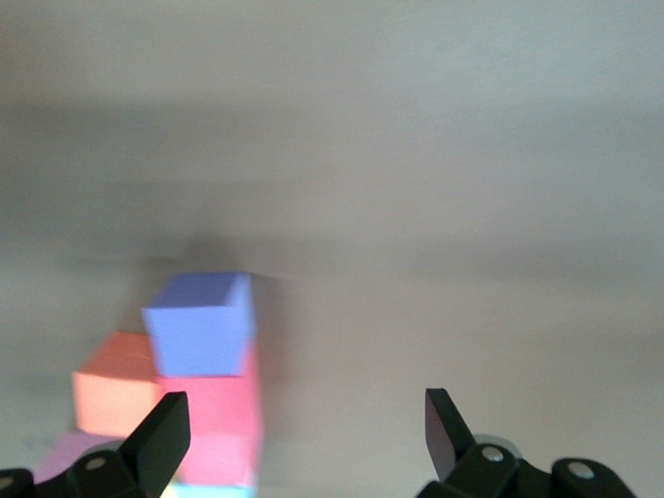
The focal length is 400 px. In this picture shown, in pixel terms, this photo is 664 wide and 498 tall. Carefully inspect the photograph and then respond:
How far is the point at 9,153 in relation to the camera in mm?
302

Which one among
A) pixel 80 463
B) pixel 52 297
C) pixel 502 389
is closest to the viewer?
pixel 80 463

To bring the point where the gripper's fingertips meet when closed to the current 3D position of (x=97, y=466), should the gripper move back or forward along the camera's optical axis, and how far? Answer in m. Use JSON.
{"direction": "back", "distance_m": 0.063}

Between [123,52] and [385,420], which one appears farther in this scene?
[385,420]

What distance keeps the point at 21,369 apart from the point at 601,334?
546 millimetres

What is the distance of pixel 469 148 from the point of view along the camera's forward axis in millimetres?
300

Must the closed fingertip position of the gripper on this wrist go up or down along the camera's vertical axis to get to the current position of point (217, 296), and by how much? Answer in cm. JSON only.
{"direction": "up", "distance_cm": 2.6}

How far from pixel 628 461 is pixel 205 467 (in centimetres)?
43.5

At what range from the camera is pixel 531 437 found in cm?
41.3

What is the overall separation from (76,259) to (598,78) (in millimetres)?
427

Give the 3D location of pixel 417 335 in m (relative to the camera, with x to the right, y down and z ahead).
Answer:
(0.075, 0.077, 0.365)

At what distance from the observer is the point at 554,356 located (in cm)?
37.4

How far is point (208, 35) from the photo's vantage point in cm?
27.2

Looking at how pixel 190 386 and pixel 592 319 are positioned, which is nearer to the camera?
pixel 190 386

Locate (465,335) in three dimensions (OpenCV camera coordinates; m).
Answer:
(0.119, 0.077, 0.365)

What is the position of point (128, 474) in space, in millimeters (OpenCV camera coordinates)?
(-51, 55, 98)

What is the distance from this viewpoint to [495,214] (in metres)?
0.320

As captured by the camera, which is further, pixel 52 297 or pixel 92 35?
pixel 52 297

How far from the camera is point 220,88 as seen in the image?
284mm

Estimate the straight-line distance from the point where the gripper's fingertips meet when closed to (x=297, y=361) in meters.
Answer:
0.218

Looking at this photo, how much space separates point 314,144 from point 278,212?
6.0 centimetres

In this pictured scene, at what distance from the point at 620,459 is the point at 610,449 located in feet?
0.066

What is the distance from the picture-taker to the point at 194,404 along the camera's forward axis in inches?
12.32

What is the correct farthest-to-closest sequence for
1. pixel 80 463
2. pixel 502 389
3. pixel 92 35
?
pixel 502 389 → pixel 92 35 → pixel 80 463

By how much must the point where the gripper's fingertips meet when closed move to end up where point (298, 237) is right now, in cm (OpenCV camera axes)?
(-1.9, -7.1, 16.4)

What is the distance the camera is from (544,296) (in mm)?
349

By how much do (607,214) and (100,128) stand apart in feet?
1.308
